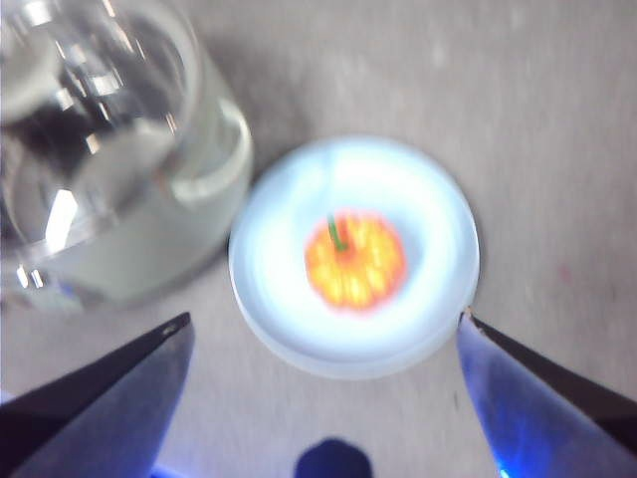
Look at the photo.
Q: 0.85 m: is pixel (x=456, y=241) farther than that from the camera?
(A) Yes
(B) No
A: B
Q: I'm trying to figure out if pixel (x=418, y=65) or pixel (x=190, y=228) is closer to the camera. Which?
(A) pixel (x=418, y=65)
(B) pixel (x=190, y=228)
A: B
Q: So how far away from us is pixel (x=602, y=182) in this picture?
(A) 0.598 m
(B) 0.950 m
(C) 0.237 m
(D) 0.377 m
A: D
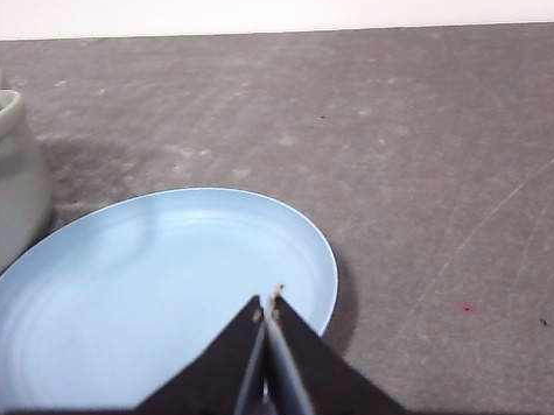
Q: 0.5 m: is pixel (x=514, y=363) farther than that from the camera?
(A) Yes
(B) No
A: B
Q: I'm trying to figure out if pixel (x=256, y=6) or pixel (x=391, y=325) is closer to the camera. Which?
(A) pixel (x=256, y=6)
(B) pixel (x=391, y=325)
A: B
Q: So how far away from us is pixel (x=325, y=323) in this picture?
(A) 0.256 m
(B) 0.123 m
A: A
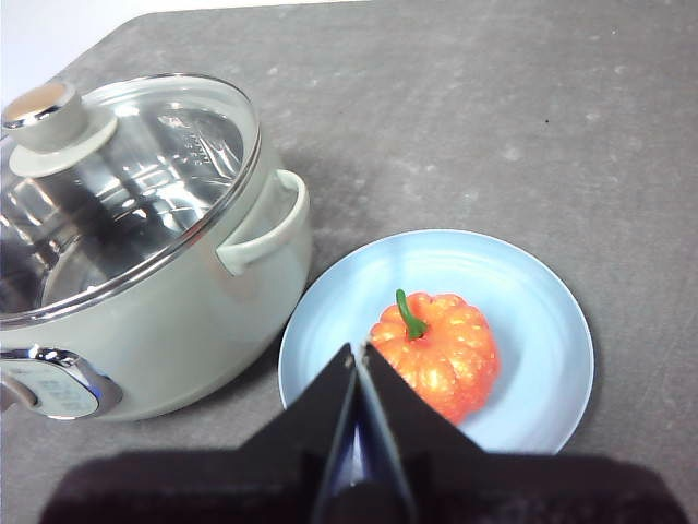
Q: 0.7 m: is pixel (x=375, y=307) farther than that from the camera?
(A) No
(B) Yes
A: A
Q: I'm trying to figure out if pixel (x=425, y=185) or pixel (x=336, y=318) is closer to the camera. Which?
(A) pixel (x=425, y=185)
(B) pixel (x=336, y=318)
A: B
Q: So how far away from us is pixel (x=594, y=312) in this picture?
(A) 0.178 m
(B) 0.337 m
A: B
